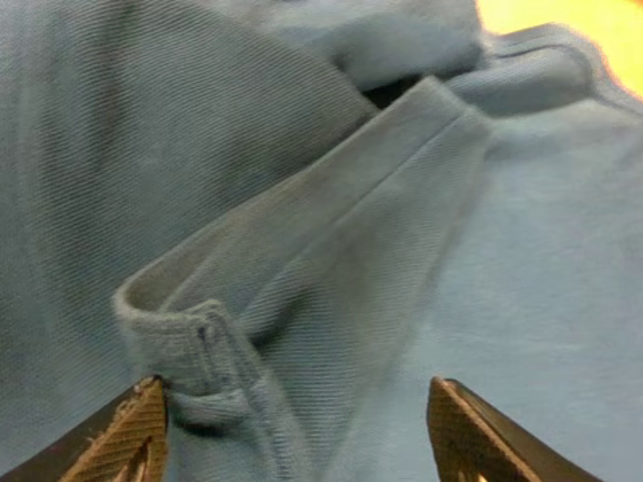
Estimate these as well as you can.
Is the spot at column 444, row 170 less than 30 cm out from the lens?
yes
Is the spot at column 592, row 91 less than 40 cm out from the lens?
yes
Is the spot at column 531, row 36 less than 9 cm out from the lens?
no
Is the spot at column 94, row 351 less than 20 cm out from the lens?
yes
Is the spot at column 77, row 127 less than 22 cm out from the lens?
yes
